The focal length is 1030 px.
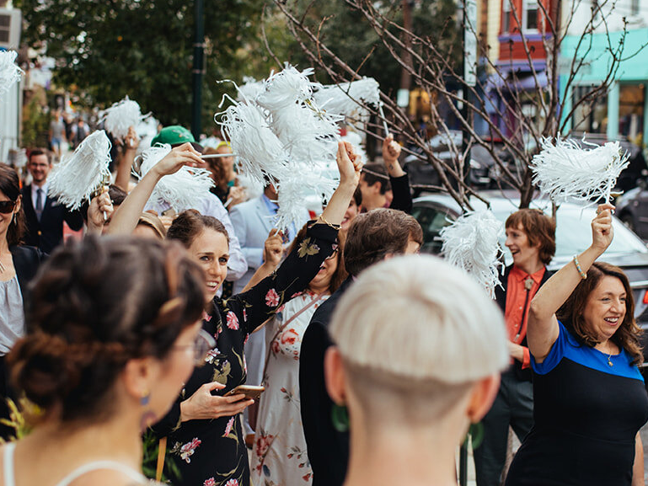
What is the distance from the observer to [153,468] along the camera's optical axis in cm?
291

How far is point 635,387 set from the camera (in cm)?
348

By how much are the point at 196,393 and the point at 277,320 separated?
48.4 inches

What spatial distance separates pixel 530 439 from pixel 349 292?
229cm

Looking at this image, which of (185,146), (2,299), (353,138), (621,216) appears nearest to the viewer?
(185,146)

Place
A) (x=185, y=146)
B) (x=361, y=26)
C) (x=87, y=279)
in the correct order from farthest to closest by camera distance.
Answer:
(x=361, y=26) → (x=185, y=146) → (x=87, y=279)

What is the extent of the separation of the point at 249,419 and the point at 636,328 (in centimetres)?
172

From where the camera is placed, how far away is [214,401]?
9.76 ft

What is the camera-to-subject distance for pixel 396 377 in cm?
139

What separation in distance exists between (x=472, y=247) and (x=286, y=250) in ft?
2.61

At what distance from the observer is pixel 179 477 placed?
2978mm

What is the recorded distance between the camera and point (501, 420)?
4.93 meters

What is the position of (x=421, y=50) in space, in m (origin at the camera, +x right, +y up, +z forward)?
(0.49, 0.96, 5.11)

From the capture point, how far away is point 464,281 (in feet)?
4.71

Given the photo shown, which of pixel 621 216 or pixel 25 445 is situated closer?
pixel 25 445

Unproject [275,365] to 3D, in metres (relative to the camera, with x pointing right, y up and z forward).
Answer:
(-0.19, -0.49, 4.17)

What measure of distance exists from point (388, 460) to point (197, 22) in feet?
43.9

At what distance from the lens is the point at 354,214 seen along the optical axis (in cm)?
558

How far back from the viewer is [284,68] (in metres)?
3.81

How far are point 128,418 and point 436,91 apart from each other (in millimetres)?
4134

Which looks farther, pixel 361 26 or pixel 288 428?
pixel 361 26

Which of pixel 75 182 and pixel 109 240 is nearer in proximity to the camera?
pixel 109 240

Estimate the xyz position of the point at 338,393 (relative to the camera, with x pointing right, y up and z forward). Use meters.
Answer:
(0.02, -0.22, 1.51)
